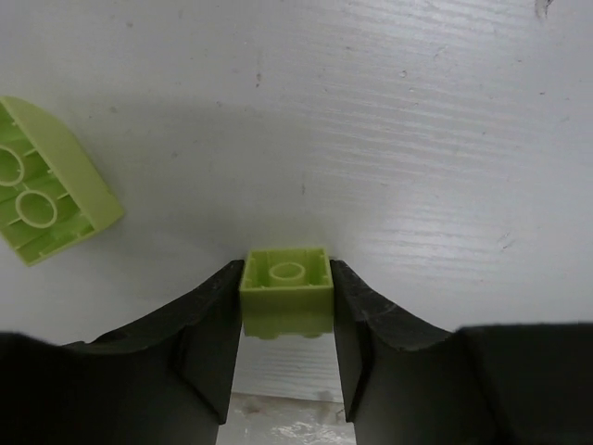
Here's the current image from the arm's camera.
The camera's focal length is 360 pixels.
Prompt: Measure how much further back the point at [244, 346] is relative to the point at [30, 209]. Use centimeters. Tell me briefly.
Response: Depth-wise, the point at [244, 346] exceeds the point at [30, 209] by 4.7 centimeters.

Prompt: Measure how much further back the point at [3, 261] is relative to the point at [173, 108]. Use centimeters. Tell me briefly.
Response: Depth-wise, the point at [3, 261] exceeds the point at [173, 108] by 2.0 centimeters.

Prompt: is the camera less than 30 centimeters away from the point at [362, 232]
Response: Yes

